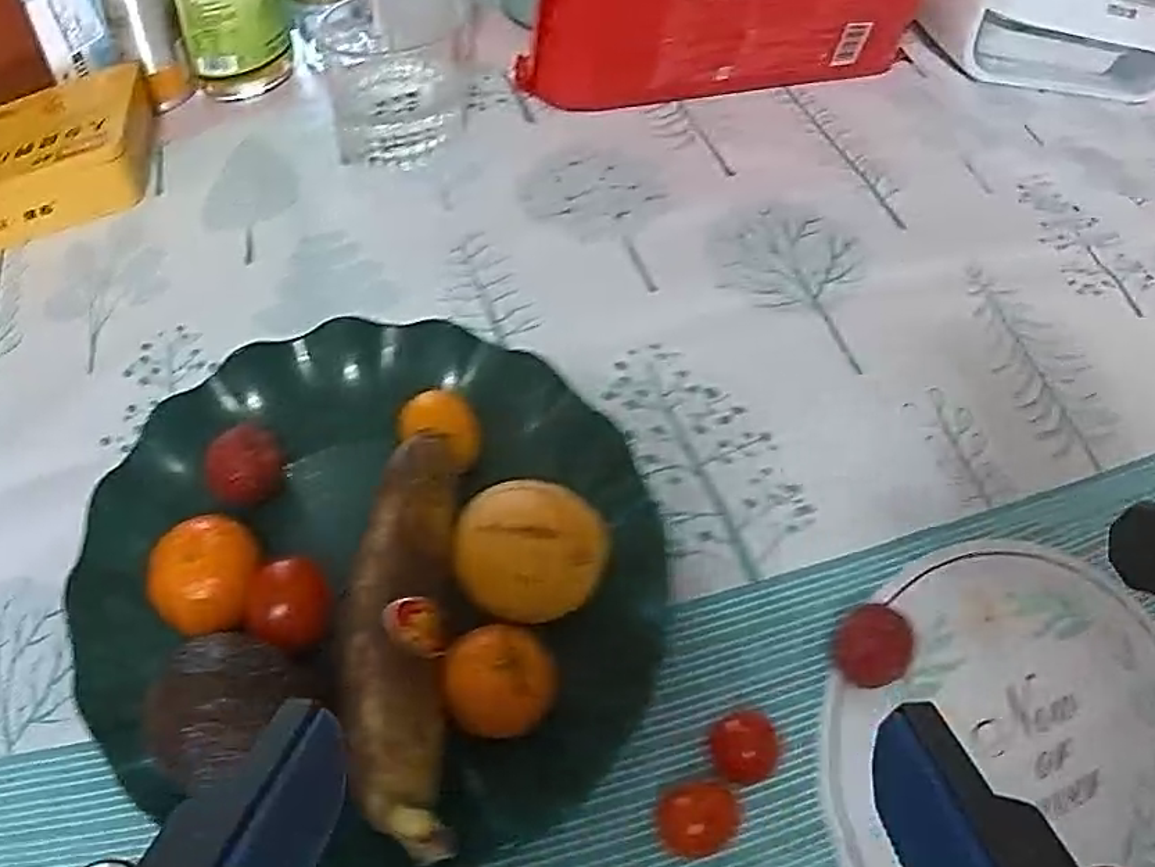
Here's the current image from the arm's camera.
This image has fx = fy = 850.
> Hmm, which would you say is smaller in real life, the small orange fruit at column 499, row 670 or the red box at column 691, row 7?
The small orange fruit.
> Which way, left or right, should the red box at column 691, row 7 be dragged across the image to reach the small orange fruit at column 499, row 670?
Left.
> Which way along the image's horizontal axis does the small orange fruit at column 499, row 670 need to go to meet the red tomato at column 699, row 814? Reply with left or right.
Right.
> Which way in the image, up or down, should the robot move the small orange fruit at column 499, row 670 to put it at the red tomato at column 699, row 814?
Down.
> With the red box at column 691, row 7 as the reference, is the red tomato at column 699, row 814 down or up on screen?
Down.
> The red tomato at column 699, row 814 is where the red box at column 691, row 7 needs to go. Does it have to move closer to the camera or farther from the camera?
Closer.
